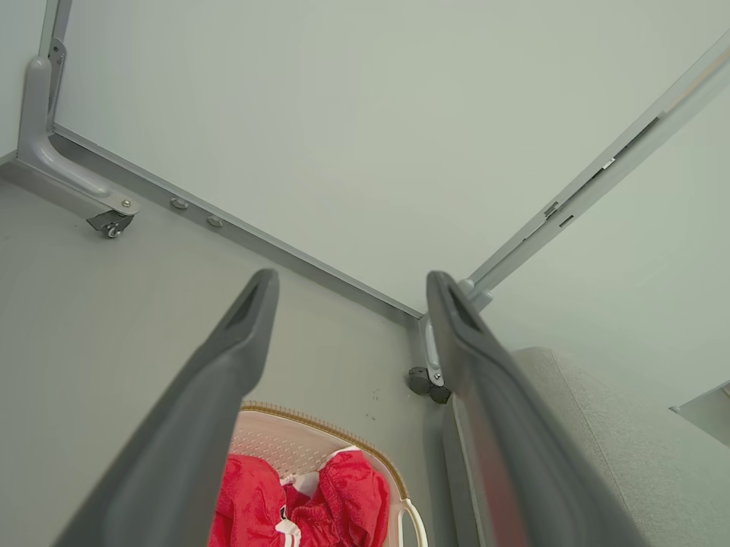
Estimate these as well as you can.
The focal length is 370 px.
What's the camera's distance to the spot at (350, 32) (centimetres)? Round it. approximately 59 centimetres
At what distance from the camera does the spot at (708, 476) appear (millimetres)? approximately 591 millimetres
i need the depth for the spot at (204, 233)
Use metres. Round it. approximately 0.82 metres
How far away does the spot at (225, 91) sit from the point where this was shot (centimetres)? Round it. approximately 64 centimetres
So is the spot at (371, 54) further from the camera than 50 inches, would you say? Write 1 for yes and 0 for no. 0
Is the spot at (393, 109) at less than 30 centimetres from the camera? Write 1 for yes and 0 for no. 0
